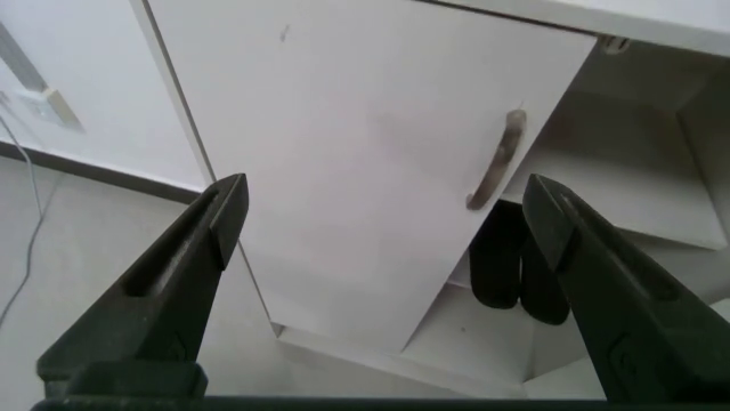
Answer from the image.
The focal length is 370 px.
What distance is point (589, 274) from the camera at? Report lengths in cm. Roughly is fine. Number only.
9
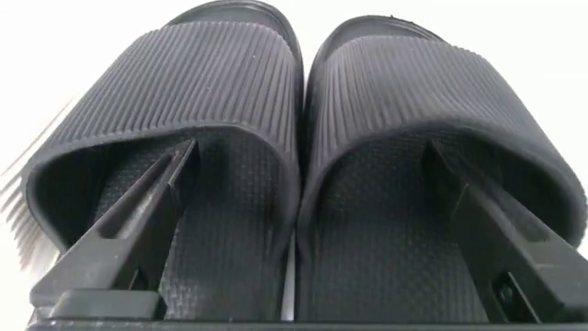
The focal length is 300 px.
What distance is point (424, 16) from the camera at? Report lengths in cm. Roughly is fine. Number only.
24
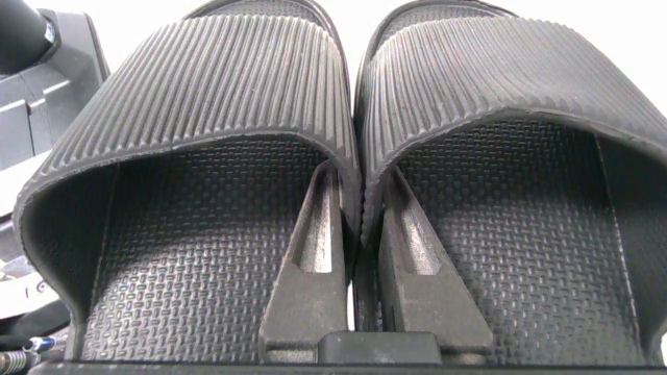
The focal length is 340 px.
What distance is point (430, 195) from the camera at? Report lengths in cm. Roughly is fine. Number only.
11
